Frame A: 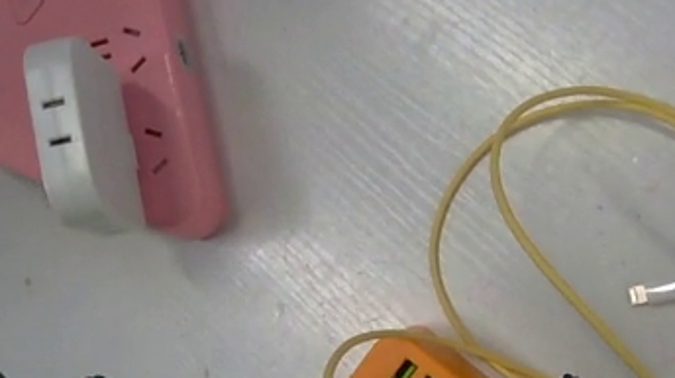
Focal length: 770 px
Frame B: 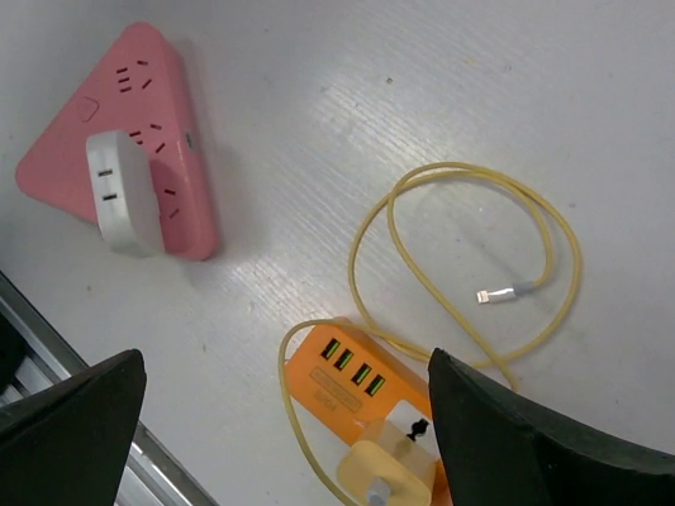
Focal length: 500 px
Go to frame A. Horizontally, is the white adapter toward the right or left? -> left
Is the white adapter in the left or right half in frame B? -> left
